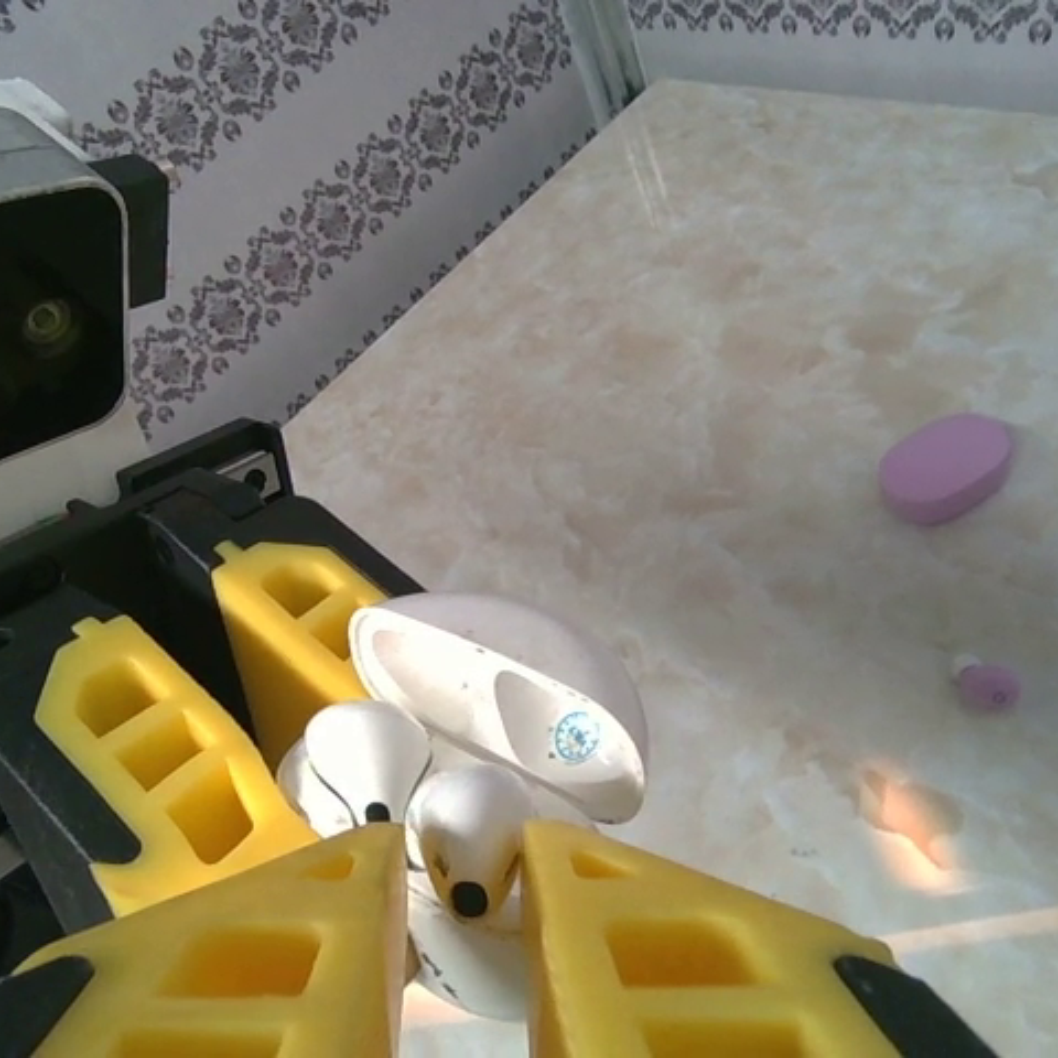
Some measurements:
1. From where the camera stands, is the earbud at (990, 688) or the charging case at (499, 677) closer?
the charging case
2. How wide is the small lilac oval pebble at (946, 468), for grasping purposes?
6.2 cm
3. How long do you think the charging case at (499, 677) is?
4.3 cm
